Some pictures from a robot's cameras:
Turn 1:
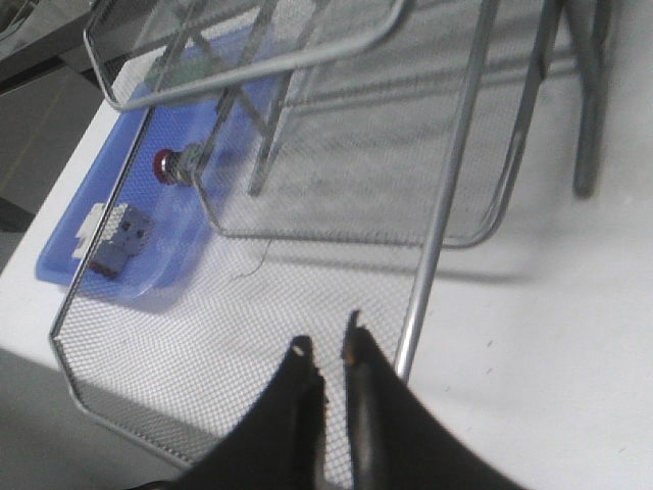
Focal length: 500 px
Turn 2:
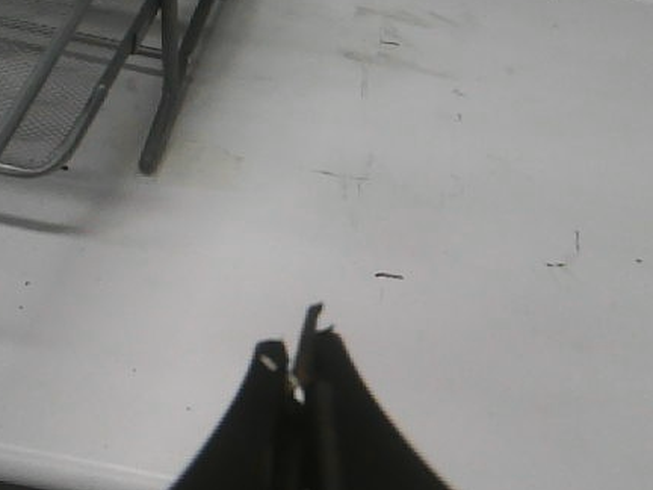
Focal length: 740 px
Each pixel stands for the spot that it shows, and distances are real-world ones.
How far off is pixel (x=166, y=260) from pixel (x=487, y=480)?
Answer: Estimated: 19.2 centimeters.
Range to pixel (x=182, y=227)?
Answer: 41.6 centimeters from the camera.
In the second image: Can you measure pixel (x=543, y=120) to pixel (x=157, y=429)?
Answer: approx 32.4 centimeters
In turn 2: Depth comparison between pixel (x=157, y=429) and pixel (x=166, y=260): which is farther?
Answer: Pixel (x=166, y=260), I'd say.
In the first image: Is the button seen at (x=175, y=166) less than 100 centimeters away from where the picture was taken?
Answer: yes
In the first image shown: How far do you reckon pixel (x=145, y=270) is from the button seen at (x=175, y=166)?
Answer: It comes to 10.8 centimeters.
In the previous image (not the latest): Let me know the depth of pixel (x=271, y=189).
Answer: Maybe 44.8 centimeters.
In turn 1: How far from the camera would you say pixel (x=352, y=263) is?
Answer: About 35.9 centimeters.
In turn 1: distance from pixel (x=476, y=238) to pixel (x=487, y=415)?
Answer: Roughly 9.2 centimeters.
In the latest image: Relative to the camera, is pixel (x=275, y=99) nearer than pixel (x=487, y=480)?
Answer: no
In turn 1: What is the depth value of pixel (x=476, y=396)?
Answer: Around 26.8 centimeters.
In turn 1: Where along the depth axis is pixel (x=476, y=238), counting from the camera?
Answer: Depth: 25.9 centimeters.
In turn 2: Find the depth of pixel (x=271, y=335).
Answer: It's about 38.2 centimeters away.
